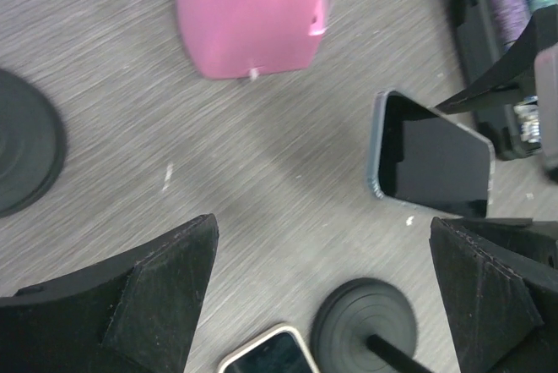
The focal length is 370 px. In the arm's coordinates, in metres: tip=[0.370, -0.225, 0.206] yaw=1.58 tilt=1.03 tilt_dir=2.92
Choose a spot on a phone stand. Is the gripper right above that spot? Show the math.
Phone stand: at (18, 142)
Spot straight below the gripper: (248, 221)
Offset right in the picture ≈ -0.164 m
Offset up in the picture ≈ 0.056 m
Picture right, in the arm's axes = (cos(yaw), sin(yaw)) = (cos(1.58), sin(1.58)) = (-0.009, 1.000)
Picture up, in the arm's axes = (-sin(yaw), cos(yaw)) = (-1.000, -0.009)
Move = offset right × picture right + offset up × picture up = -0.164 × (-0.009, 1.000) + 0.056 × (-1.000, -0.009) = (-0.055, -0.165) m
Goal = tip + move = (0.370, -0.225) + (-0.055, -0.165) = (0.315, -0.390) m
Distance to move = √((-0.055)² + (-0.165)²) = 0.174 m
Lined up (within 0.02 m)? 0.174 ≥ 0.02, so no
